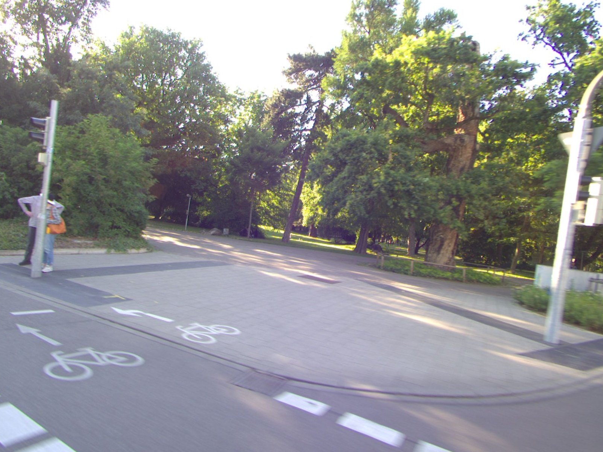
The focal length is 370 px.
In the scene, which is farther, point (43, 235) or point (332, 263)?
point (332, 263)

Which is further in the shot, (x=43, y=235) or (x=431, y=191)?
(x=431, y=191)

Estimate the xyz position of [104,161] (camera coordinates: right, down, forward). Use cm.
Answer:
(-691, -219, 1299)

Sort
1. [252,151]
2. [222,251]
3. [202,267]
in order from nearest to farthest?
[202,267] → [222,251] → [252,151]

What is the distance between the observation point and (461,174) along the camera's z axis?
69.3 ft

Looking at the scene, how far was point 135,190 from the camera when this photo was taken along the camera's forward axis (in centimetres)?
1353

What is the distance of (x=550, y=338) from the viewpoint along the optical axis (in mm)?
7109

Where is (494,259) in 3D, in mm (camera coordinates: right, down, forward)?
(22919, 3835, 44638)

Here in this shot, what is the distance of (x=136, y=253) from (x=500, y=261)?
46561mm

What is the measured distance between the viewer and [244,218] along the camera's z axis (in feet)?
138

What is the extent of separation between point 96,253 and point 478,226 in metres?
43.2

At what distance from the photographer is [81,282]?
7.48m

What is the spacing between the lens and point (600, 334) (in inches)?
347

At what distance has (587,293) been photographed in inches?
485

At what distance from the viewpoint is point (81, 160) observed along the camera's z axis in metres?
12.4

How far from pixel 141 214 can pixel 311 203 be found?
50355 millimetres

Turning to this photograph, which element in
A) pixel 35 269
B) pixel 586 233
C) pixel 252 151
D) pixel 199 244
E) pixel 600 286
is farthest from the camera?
pixel 586 233

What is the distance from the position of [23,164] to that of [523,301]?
1607 cm

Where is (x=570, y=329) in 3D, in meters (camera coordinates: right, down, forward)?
(6.41, 2.38, 8.93)

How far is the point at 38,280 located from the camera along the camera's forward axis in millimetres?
7213

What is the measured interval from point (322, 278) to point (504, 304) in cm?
572

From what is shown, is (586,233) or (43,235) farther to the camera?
(586,233)

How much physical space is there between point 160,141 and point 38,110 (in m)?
23.8
